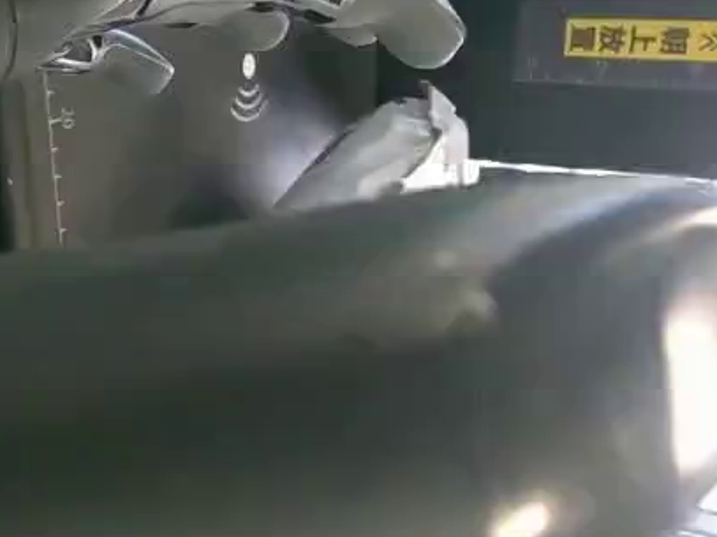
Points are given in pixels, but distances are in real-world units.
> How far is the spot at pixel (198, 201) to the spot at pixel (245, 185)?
Approximately 40 mm
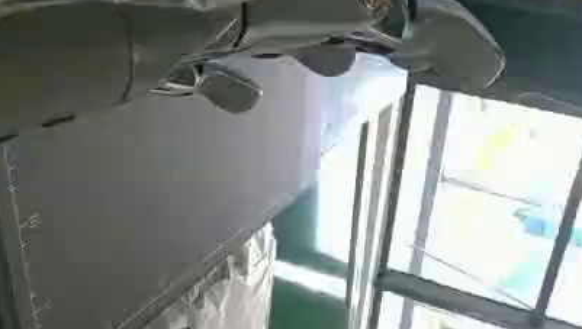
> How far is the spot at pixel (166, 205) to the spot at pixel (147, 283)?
Approximately 51 mm
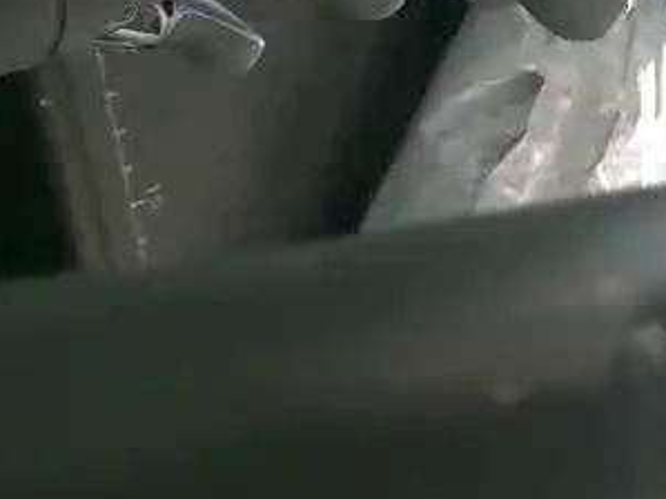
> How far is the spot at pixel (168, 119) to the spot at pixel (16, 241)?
Approximately 51 mm
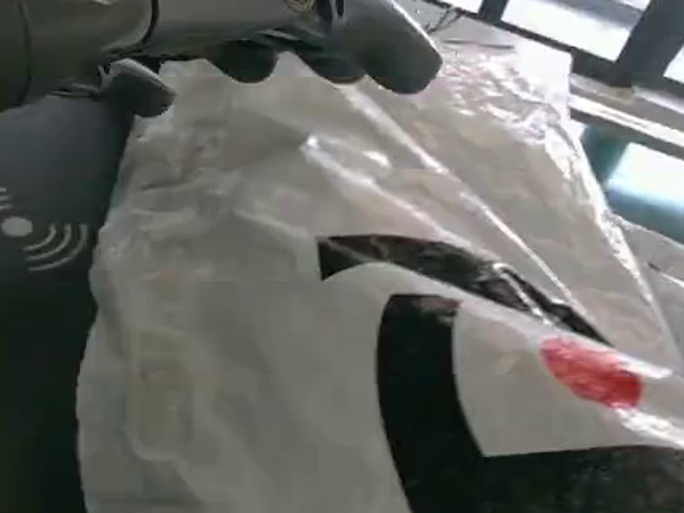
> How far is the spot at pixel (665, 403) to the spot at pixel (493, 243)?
Approximately 68 mm
